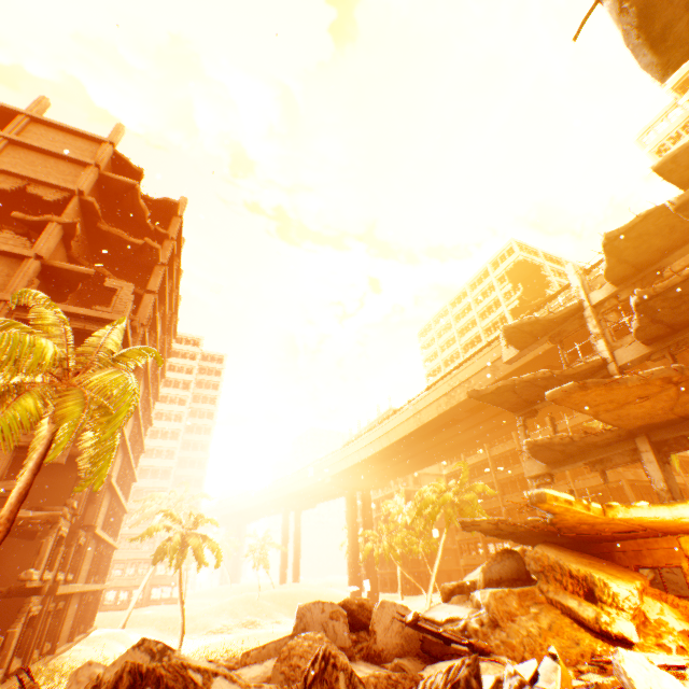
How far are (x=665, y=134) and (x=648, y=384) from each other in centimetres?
5061

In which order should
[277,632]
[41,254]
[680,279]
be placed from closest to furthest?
[680,279] → [41,254] → [277,632]

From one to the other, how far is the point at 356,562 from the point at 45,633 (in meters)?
41.5

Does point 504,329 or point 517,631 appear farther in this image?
point 504,329

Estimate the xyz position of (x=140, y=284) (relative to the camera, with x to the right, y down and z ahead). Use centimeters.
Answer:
(-1762, -516, 2975)

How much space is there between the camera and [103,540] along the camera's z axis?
26.6 metres

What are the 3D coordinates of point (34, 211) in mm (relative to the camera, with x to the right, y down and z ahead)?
(-21127, -9076, 23516)

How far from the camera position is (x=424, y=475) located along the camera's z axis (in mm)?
66062

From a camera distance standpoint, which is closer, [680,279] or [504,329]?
[680,279]

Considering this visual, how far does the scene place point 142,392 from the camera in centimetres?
3127

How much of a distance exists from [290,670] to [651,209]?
1689 cm

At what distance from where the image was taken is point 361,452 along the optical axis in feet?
158

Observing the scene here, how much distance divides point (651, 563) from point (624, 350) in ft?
23.3

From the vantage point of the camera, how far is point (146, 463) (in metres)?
52.3

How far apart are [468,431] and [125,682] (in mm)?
40862

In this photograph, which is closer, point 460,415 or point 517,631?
point 517,631

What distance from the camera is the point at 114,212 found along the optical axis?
2680cm

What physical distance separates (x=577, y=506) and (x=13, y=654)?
2156 cm

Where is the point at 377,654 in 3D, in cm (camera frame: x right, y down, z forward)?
(92, 864, 962)

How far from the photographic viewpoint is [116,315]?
1914 cm

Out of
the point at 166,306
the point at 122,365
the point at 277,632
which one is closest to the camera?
the point at 122,365

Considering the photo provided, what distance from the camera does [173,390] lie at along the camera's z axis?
59500mm

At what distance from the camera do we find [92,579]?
79.7ft
